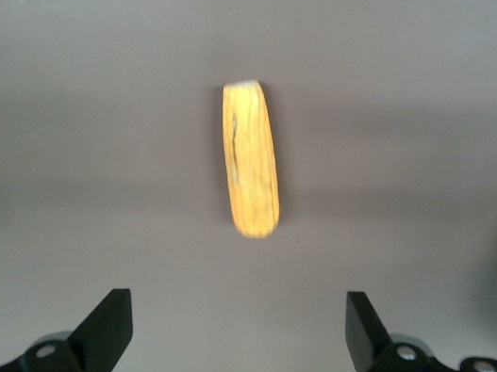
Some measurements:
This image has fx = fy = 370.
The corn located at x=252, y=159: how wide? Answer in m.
0.051 m
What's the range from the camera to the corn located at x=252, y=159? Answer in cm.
34.7 cm
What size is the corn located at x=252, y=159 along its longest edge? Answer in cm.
15.7 cm
